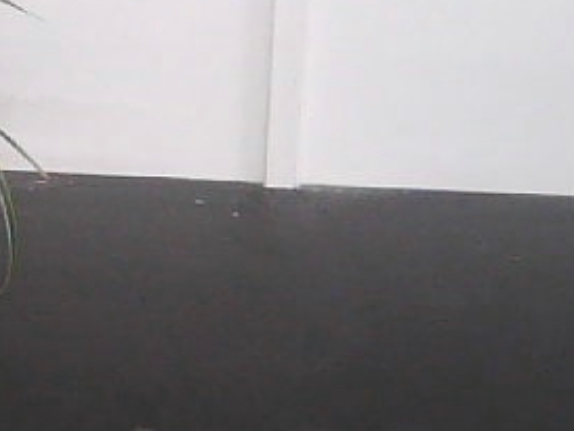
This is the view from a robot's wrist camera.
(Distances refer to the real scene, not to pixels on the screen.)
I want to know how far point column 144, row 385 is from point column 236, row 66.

Approximately 368 millimetres.

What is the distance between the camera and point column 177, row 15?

Approximately 812 millimetres.

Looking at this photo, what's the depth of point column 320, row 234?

Approximately 746 millimetres.

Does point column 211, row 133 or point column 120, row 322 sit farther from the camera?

Point column 211, row 133.

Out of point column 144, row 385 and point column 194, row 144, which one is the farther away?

Point column 194, row 144.

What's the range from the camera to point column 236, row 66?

Approximately 827 millimetres.

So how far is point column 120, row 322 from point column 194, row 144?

Approximately 284 millimetres.

